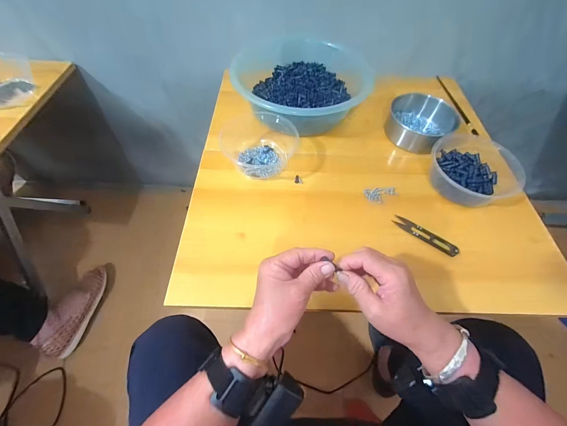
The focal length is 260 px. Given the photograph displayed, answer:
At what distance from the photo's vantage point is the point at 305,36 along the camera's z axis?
60.2 cm

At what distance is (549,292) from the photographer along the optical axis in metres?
0.36

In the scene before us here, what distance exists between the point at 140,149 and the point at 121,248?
357 millimetres

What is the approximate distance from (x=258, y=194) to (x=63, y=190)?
891 mm

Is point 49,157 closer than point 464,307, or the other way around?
point 464,307

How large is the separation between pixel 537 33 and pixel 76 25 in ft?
3.25

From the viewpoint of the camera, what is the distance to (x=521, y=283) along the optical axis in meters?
0.36

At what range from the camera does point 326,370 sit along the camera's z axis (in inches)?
27.26

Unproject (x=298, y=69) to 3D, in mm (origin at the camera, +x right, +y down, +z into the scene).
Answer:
(34, -318, 583)

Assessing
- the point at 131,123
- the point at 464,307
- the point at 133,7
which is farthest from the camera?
the point at 131,123

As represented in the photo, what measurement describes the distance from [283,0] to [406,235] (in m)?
0.56

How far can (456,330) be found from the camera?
26.0 centimetres

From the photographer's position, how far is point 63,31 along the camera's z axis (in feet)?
1.91

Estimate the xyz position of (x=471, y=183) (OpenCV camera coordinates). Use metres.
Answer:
(0.317, -0.049, 0.444)

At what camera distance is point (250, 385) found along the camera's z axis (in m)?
0.25

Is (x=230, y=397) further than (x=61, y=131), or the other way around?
(x=61, y=131)

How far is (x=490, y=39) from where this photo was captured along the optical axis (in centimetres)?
56.3

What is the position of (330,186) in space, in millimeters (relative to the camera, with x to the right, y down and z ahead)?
(84, -46, 464)

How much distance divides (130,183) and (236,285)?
767mm

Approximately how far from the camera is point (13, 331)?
0.66 metres

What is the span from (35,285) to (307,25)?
972mm

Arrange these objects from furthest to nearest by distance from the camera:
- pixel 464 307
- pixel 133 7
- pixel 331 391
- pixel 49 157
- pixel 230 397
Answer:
pixel 49 157, pixel 331 391, pixel 133 7, pixel 464 307, pixel 230 397
